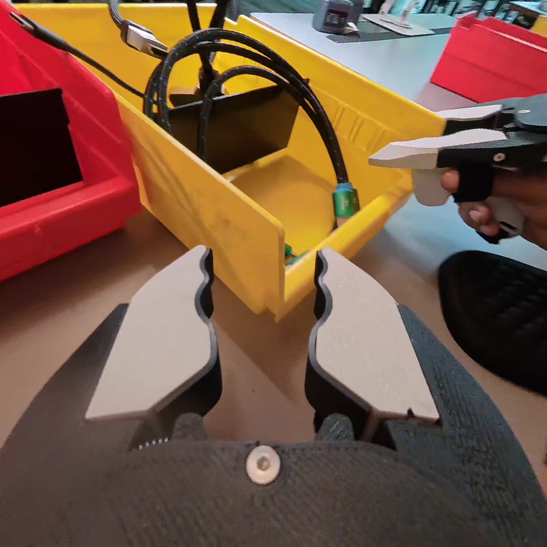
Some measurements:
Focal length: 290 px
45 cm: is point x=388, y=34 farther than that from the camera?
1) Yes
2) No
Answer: 1
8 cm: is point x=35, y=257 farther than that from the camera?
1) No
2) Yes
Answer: 2
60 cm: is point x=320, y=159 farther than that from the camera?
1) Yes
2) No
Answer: 2
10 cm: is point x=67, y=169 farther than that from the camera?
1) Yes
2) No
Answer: 1
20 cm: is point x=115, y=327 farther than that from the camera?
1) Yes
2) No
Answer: 2
